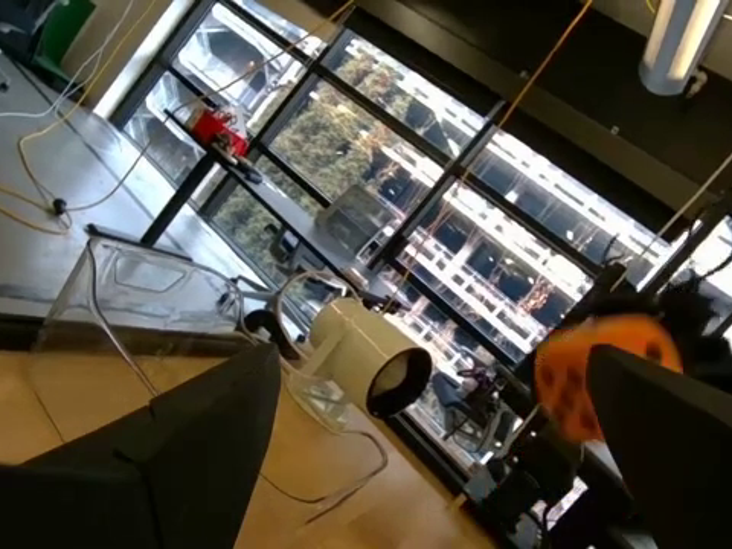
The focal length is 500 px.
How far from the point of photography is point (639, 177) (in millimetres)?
2778

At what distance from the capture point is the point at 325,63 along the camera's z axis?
3.644m

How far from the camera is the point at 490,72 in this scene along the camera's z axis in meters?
3.137

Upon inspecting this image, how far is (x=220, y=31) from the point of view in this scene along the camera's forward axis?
12.716 feet

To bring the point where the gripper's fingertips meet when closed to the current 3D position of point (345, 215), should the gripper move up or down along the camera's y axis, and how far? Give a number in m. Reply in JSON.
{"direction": "up", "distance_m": 0.368}

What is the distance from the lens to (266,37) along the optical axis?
3.763 meters

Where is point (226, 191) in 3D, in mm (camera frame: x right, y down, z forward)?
(-985, -588, 3536)

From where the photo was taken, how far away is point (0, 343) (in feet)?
1.266

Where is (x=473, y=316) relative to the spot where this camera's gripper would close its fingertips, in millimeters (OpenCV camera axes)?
(679, 250, 3046)

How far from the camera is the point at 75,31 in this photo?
3.501 metres

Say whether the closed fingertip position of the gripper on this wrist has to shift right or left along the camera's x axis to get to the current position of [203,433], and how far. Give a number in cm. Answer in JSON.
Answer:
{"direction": "left", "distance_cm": 3.8}

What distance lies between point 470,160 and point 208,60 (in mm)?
2225

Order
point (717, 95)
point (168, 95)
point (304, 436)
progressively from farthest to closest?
point (168, 95) → point (717, 95) → point (304, 436)

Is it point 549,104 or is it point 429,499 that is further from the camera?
point 549,104

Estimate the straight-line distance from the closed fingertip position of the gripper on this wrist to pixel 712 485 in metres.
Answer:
0.055

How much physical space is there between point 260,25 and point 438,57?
145.4 cm

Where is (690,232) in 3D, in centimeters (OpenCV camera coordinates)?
(187.1, -24.2, 276.7)

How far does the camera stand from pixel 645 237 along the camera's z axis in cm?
286.3

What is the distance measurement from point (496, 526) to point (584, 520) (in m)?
0.422

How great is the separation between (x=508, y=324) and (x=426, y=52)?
6.364 feet

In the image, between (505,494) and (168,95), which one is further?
(168,95)

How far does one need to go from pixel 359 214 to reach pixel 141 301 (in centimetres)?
256.5

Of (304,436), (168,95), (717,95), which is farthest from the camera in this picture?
(168,95)

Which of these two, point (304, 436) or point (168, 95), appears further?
point (168, 95)

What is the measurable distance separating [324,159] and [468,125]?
1.046m

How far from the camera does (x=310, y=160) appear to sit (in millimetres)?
3606

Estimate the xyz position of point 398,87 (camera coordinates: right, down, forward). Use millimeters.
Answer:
(232, -1305, 3451)
